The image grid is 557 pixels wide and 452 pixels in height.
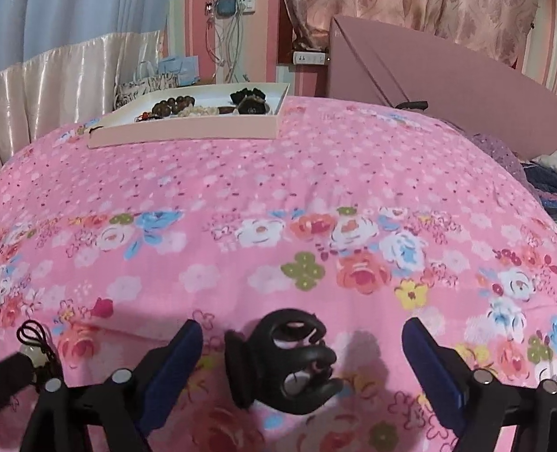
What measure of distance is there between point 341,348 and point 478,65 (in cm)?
155.3

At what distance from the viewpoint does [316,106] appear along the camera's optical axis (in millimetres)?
465

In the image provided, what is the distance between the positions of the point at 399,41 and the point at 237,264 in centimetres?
128.4

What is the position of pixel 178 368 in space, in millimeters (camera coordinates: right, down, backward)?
(-38, 51, -85)

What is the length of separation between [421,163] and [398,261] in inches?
7.27

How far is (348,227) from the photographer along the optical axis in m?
0.205

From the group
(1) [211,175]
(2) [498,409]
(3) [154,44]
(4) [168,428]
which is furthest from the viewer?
(3) [154,44]

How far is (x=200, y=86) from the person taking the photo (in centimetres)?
52.3

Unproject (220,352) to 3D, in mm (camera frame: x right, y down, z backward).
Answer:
(-31, 65, -129)

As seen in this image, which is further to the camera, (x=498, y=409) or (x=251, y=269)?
(x=251, y=269)

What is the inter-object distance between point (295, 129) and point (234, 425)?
36.2 cm

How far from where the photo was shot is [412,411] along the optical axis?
0.320 feet

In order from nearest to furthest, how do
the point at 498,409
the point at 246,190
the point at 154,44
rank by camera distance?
the point at 498,409 → the point at 246,190 → the point at 154,44

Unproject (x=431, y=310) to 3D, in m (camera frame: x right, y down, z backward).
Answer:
(0.095, 0.052, -0.145)

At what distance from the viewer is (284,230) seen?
0.203m

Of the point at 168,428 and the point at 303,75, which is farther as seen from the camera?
the point at 303,75

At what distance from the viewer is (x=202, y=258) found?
181 millimetres

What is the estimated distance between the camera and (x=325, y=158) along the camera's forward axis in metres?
0.299

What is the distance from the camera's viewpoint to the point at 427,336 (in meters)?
0.086

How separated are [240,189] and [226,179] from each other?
0.025m

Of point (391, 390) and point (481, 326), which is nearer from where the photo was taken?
point (391, 390)

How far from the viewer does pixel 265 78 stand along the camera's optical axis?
116.8 cm

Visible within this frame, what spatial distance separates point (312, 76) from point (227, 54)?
1.373ft
